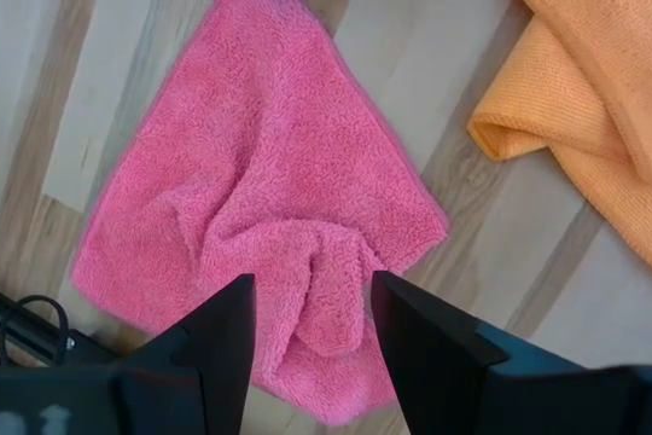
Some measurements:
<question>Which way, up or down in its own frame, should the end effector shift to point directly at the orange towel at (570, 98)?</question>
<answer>Up.</answer>
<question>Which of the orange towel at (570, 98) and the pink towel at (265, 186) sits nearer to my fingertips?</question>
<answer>The pink towel.</answer>
